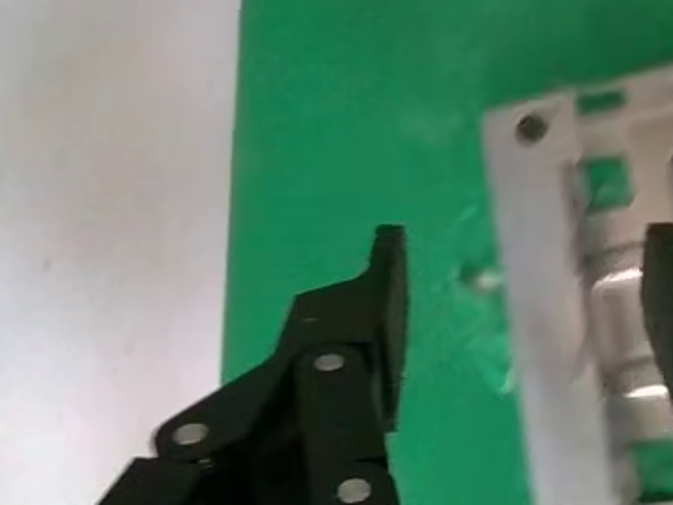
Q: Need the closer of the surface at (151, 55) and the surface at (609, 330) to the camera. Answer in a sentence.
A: Out of the surface at (151, 55) and the surface at (609, 330), closest to the camera is the surface at (609, 330).
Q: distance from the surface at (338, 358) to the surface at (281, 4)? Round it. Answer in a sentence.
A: Between the surface at (338, 358) and the surface at (281, 4), the distance is 7 inches.
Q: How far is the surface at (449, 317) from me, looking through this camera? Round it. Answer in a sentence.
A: The z-distance from the camera to the surface at (449, 317) is 9 inches.
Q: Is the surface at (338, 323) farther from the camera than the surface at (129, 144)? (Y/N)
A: N
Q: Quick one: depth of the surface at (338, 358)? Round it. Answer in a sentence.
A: The distance from the camera to the surface at (338, 358) is 5 inches.
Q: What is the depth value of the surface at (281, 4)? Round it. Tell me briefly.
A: The depth of the surface at (281, 4) is 11 inches.
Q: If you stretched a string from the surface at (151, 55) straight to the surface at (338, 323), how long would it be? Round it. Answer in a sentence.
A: The surface at (151, 55) and the surface at (338, 323) are 15 inches apart.
